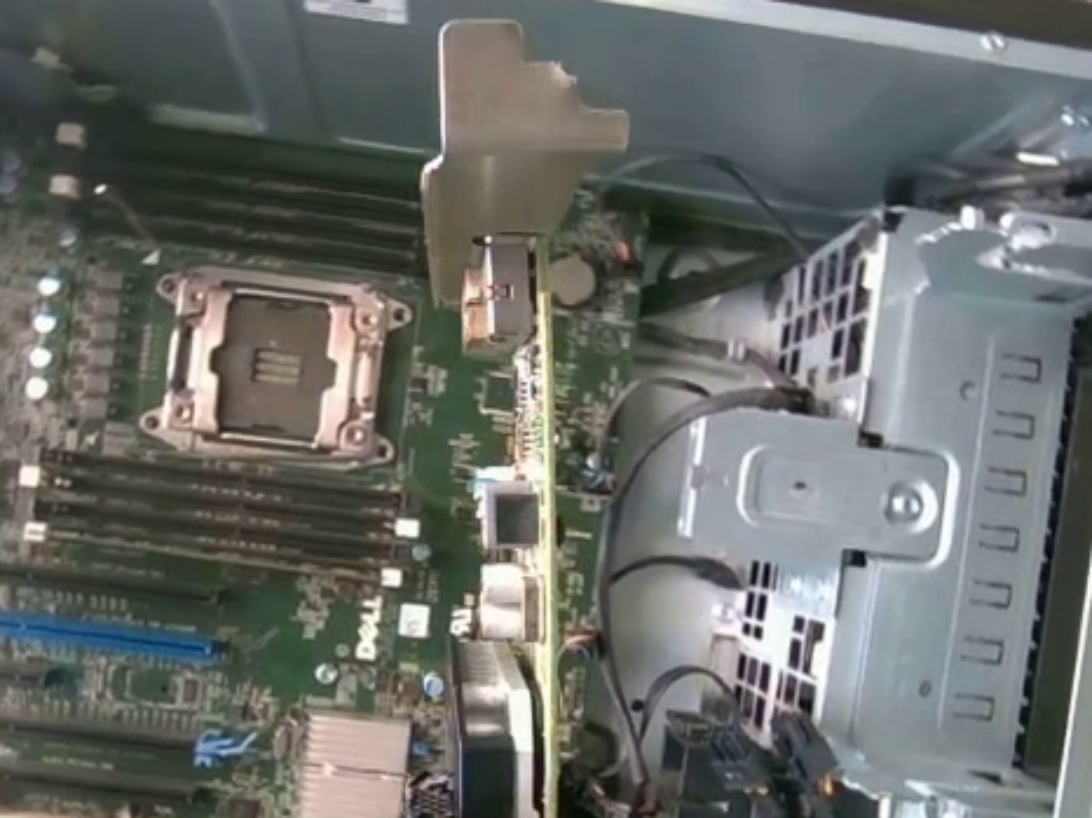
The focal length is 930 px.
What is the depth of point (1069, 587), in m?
0.299
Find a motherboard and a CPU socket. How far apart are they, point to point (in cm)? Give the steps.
Motherboard: at (219, 484), depth ≈ 37.3 cm
CPU socket: at (277, 355), depth ≈ 37.3 cm
Difference across the image ≈ 5.7 cm
Depth difference = 37.3 - 37.3 = 0.0 cm
Distance = sqrt(difference across the image^2 + depth difference^2) = sqrt(5.7^2 + 0.0^2) = 5.7 cm
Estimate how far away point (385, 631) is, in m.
0.380
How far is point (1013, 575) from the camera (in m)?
0.305
